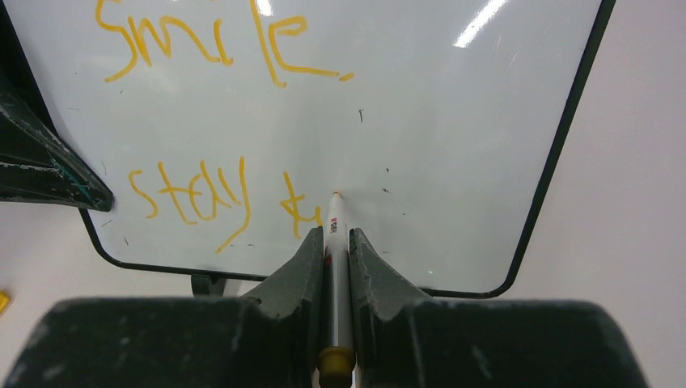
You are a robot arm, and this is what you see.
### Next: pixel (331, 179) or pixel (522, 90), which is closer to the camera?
pixel (522, 90)

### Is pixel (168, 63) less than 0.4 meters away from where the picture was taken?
yes

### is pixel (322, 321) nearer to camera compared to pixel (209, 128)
yes

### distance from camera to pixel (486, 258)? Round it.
about 0.25 meters

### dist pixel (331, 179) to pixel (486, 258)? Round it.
about 0.12 meters

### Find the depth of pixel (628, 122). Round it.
about 0.35 meters

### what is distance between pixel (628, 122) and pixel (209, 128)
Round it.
about 0.39 meters

